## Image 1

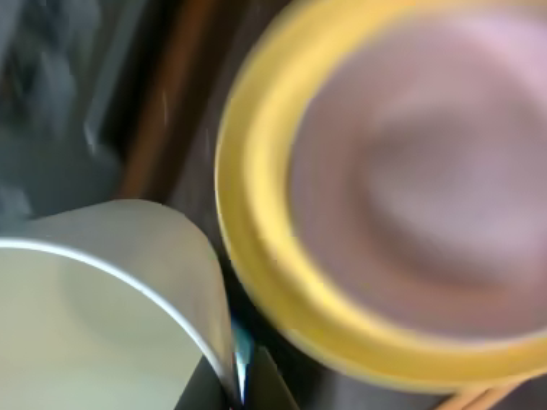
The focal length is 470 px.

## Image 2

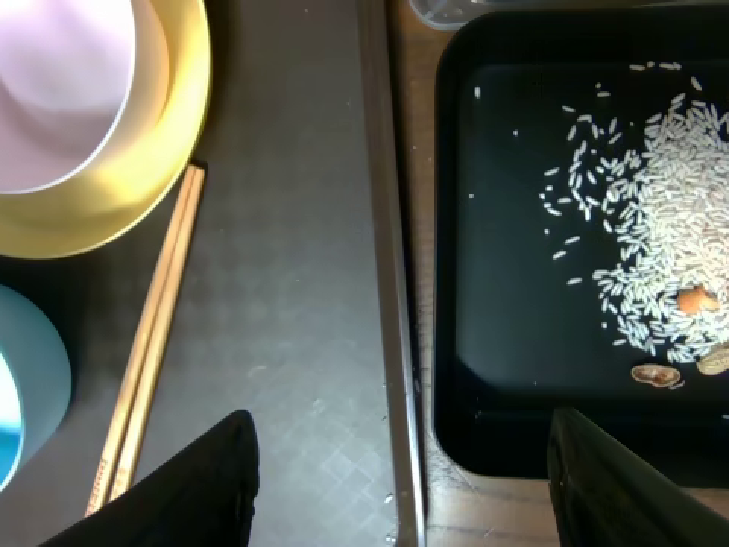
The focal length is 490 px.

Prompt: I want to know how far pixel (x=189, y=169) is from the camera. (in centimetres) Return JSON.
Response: {"answer_cm": 24.2}

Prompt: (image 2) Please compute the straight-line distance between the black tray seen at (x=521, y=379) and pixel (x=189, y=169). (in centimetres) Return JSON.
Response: {"answer_cm": 19.1}

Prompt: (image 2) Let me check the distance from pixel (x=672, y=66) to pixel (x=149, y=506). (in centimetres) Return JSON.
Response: {"answer_cm": 24.3}

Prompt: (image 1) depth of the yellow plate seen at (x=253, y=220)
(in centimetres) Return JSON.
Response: {"answer_cm": 23.8}

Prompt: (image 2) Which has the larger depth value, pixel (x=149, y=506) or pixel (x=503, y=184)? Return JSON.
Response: {"answer": "pixel (x=503, y=184)"}

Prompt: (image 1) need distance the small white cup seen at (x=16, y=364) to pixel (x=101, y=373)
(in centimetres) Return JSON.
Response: {"answer_cm": 2.3}

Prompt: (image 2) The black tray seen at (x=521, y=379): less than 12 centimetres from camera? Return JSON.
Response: {"answer": false}

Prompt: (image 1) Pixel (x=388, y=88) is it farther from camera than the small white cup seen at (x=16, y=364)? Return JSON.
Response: {"answer": true}

